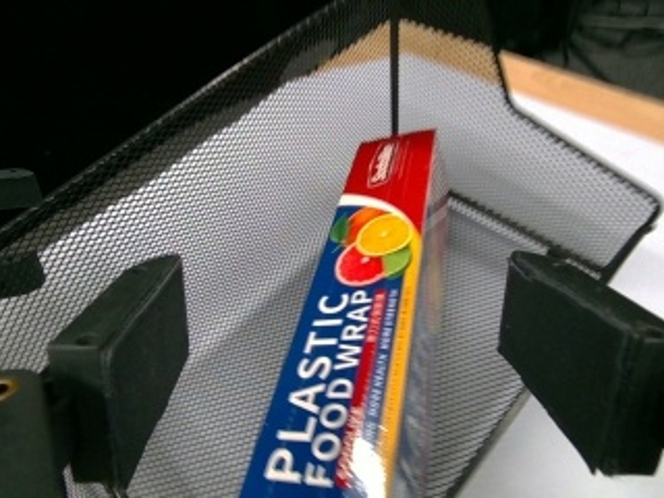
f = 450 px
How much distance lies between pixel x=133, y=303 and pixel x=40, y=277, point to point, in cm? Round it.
Roughly 15 cm.
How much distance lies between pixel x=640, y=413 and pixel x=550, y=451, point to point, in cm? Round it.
Roughly 20 cm.
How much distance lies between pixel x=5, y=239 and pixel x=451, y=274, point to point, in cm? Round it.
Roughly 25 cm.
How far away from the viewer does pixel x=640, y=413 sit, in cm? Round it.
Roughly 7 cm.
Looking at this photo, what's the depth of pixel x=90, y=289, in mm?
Roughly 217 mm.
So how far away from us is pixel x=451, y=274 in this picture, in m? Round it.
Roughly 0.31 m.
